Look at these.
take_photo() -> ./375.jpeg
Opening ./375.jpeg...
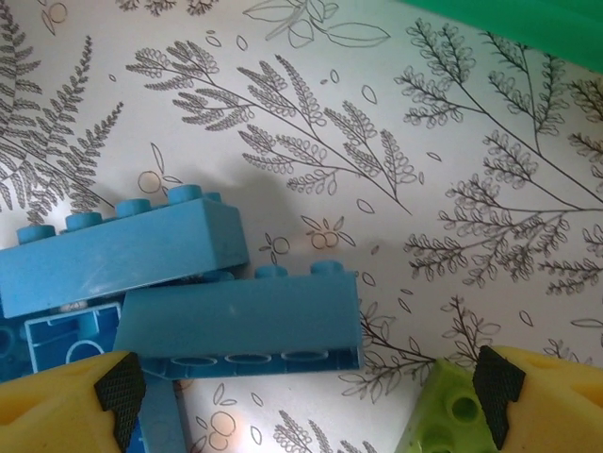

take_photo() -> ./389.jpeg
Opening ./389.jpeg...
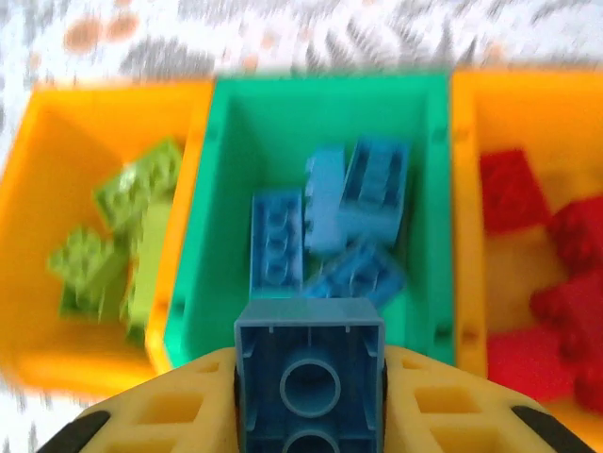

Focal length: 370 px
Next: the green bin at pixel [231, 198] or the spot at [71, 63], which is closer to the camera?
the green bin at pixel [231, 198]

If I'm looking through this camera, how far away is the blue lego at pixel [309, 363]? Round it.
approximately 3 inches

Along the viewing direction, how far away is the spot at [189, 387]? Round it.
approximately 3 inches

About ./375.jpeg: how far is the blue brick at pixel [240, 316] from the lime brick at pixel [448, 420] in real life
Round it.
approximately 3 inches

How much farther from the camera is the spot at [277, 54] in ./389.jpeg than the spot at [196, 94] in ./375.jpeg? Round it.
7 inches

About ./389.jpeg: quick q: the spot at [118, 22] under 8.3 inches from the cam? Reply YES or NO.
NO

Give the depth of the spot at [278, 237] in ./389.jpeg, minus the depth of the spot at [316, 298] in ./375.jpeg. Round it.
5 inches

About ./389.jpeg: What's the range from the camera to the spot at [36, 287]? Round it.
approximately 9 inches

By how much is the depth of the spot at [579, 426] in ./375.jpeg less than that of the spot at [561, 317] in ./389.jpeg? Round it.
5 inches

